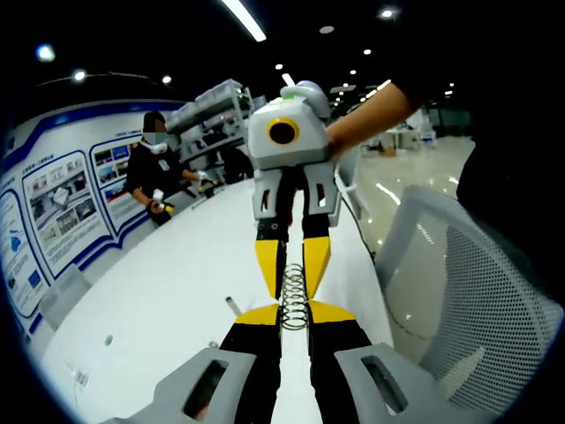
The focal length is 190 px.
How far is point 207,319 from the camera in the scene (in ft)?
0.96

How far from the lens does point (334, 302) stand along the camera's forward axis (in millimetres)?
273

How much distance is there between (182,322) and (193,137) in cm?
333.8

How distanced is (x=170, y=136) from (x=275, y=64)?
2669 millimetres

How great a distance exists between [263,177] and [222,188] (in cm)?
162.9

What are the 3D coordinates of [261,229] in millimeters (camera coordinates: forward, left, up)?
(156, 22, -11)

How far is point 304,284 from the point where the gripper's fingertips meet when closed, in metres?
0.02

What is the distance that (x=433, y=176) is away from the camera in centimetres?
243.4

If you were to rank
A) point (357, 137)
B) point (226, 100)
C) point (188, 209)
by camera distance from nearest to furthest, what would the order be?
1. point (357, 137)
2. point (188, 209)
3. point (226, 100)

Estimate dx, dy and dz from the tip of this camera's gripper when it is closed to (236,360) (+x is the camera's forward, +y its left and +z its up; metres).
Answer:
(-0.057, 0.025, -0.001)

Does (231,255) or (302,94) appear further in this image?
(231,255)

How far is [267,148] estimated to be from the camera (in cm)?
16.3

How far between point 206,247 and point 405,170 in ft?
12.07

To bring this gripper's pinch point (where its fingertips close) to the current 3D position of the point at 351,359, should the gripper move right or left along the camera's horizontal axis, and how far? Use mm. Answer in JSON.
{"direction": "right", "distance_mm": 21}

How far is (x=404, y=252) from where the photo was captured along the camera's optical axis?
258 millimetres

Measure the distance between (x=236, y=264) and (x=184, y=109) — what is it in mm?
2634

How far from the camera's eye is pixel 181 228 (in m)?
0.88

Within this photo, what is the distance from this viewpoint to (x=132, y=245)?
164.7 cm

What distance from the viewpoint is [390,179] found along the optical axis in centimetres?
283.1

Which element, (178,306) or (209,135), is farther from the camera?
(209,135)

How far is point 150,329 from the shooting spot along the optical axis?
0.876ft

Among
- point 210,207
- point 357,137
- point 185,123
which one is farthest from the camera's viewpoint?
point 185,123

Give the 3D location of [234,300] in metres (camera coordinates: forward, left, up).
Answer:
(0.330, 0.106, -0.166)

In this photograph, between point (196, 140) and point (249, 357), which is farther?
point (196, 140)

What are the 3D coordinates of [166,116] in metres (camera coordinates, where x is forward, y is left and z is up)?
(2.301, 2.036, 1.668)

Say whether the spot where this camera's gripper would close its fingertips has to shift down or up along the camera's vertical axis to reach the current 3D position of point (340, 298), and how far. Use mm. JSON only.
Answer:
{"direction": "down", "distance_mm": 75}

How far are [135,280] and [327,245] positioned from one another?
27.70 inches
